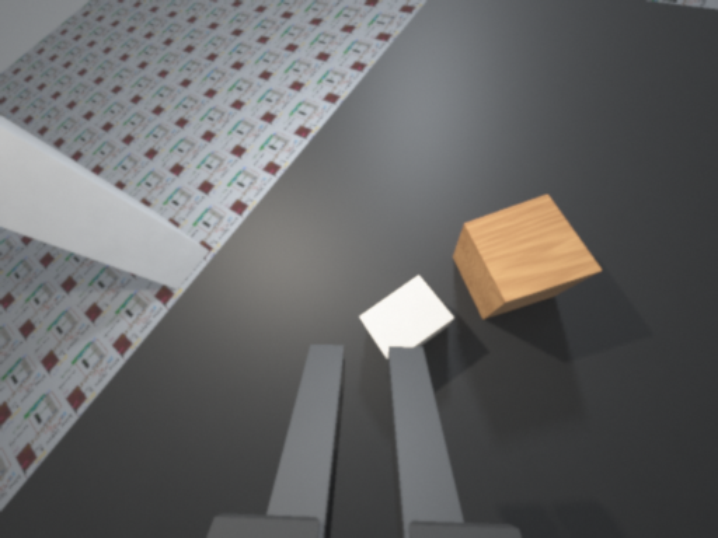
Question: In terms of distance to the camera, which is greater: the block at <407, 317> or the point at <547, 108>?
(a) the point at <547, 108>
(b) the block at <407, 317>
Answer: (a)

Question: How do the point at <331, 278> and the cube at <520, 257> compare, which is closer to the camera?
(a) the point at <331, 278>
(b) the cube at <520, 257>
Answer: (b)

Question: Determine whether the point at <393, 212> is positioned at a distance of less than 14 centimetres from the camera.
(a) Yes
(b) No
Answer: (b)

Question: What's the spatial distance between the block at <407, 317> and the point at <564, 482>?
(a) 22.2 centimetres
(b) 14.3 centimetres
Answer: (b)

